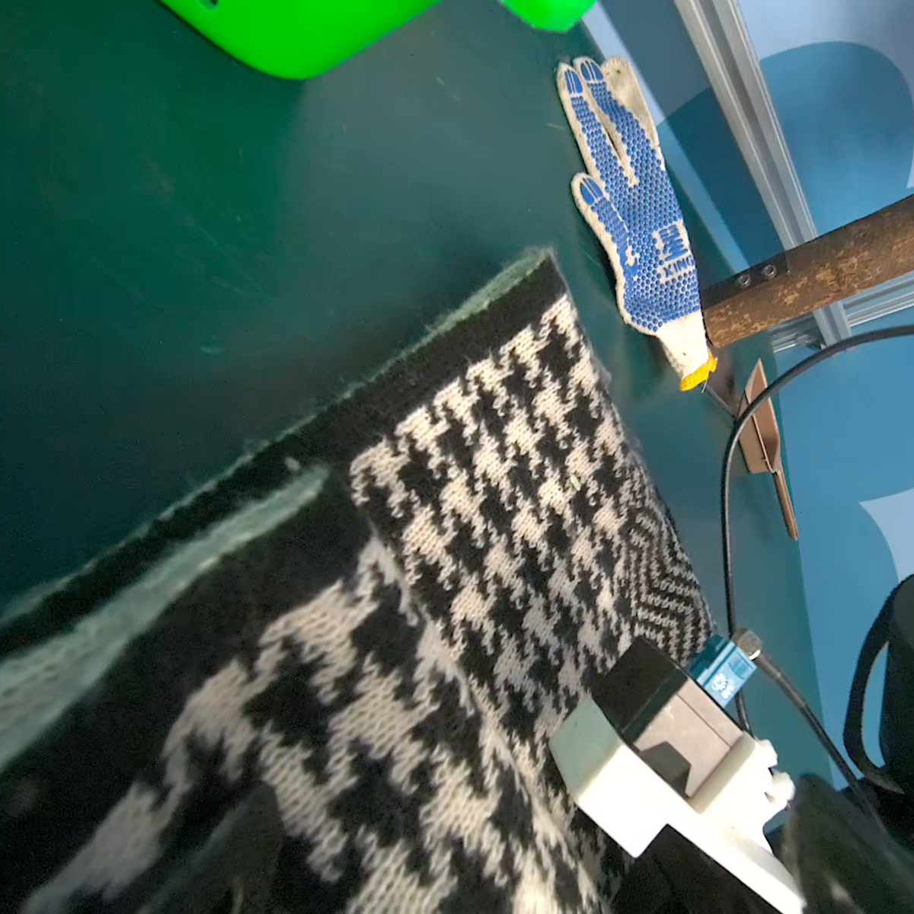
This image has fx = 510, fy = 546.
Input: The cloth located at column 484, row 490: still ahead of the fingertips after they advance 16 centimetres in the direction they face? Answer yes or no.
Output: no
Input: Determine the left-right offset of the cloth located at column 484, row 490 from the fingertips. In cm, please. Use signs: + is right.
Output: -1.7
